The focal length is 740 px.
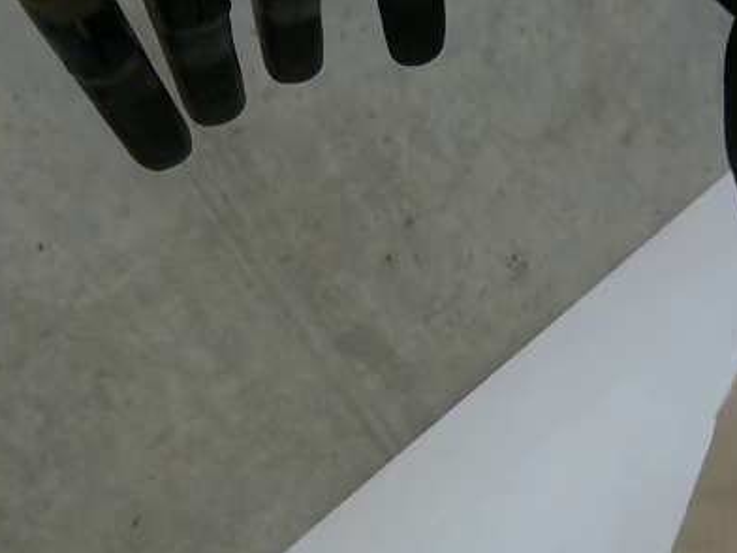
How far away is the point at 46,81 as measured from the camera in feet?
1.917

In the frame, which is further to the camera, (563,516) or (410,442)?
(410,442)

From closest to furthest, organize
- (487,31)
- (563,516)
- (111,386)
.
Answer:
(563,516)
(111,386)
(487,31)

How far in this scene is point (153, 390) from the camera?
60.4cm

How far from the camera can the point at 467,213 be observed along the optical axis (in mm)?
716

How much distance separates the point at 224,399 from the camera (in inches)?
24.55

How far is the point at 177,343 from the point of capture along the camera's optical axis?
612 mm

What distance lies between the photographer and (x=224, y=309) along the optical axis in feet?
2.057

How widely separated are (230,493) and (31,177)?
29.2 centimetres

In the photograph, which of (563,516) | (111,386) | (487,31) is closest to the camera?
(563,516)

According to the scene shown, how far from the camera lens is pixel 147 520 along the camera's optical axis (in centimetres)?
59.7

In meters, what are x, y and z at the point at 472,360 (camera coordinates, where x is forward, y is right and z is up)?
(0.711, 0.102, -0.082)

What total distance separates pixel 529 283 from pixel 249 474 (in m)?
0.330

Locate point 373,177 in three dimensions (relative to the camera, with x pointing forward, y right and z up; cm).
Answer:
(68.1, 0.5, 8.8)

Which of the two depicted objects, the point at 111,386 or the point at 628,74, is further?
the point at 628,74

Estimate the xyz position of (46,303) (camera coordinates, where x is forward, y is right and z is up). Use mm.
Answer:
(578, -242, -22)

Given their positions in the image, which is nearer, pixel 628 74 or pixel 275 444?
pixel 275 444

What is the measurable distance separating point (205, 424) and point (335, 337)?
5.24 inches

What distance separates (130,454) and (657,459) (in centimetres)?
40.5

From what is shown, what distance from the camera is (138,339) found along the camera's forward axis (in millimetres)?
601

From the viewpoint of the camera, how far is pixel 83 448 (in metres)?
0.583

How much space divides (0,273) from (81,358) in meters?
0.084

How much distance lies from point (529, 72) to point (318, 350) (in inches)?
13.84
